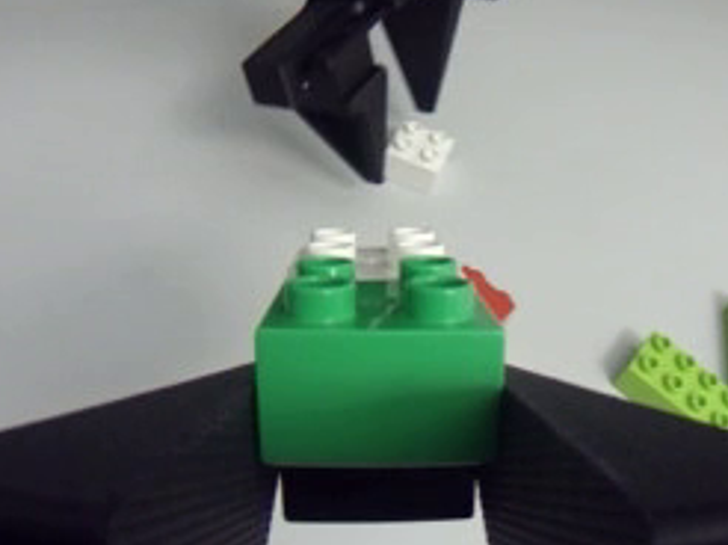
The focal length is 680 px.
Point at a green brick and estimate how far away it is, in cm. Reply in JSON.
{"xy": [377, 350], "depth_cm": 8.4}
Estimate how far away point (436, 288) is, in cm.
8.9
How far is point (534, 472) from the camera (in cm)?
6.9
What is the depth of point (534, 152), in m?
0.423
